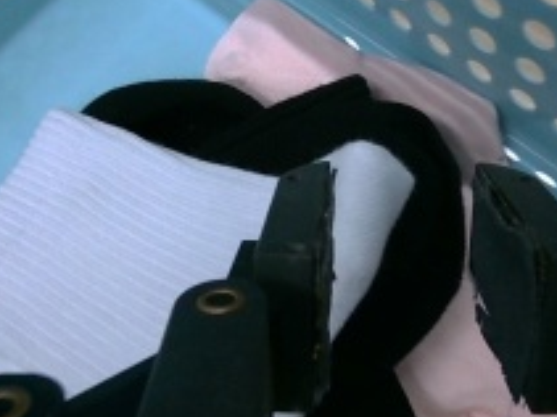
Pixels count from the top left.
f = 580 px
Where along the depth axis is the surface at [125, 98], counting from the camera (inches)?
7.4
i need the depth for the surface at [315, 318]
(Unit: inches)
3.0
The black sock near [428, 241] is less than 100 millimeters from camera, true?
no
